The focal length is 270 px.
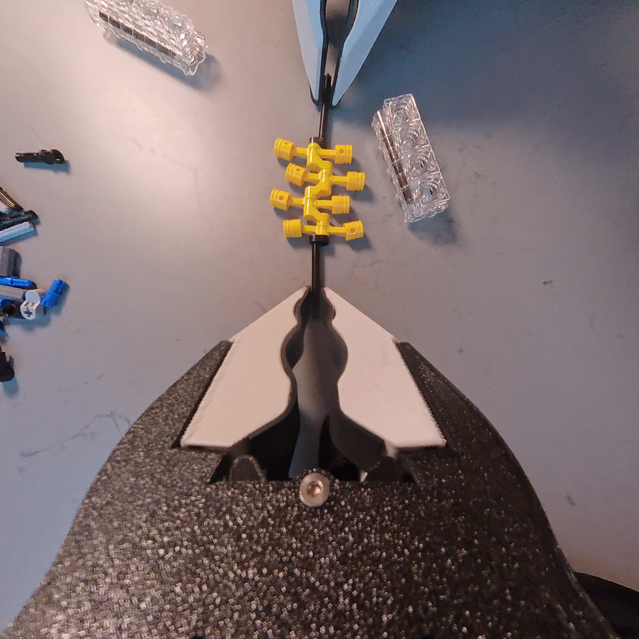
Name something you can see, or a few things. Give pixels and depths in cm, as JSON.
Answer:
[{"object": "black axle", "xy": [316, 269], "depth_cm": 15.2}]

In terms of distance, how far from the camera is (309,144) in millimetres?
157

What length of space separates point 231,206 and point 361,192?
0.257 feet

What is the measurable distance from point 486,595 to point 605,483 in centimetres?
17.8

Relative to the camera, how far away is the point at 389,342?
0.320ft

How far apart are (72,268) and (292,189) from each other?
133 millimetres

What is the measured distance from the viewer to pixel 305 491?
0.178 feet

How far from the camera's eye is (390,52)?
17.3cm

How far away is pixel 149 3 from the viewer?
0.149 m

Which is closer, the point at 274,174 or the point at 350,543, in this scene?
the point at 350,543

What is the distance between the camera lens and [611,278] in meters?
0.162

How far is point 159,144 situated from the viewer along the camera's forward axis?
0.528ft

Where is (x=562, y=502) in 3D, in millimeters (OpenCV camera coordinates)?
(132, 100, 146)

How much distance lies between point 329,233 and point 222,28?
0.152 meters

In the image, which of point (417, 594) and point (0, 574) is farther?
point (0, 574)

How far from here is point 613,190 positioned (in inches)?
6.60

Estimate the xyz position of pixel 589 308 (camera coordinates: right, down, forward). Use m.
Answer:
(0.160, -0.007, 0.159)

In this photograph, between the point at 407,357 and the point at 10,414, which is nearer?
the point at 407,357
